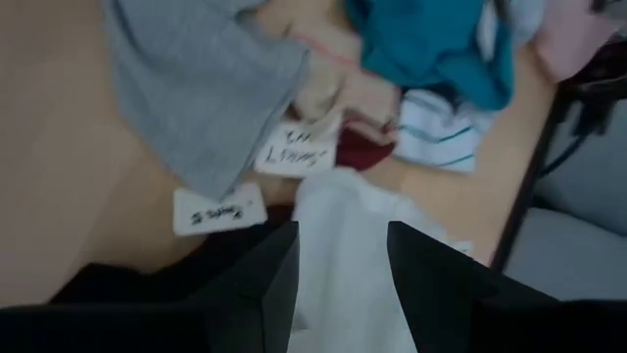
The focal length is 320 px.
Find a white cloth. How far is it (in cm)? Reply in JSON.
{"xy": [441, 135], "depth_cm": 24.3}
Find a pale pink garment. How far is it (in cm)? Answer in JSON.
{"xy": [575, 30], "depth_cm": 29.4}
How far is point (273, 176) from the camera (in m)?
0.215
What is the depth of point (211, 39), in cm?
17.3
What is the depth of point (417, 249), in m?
0.082
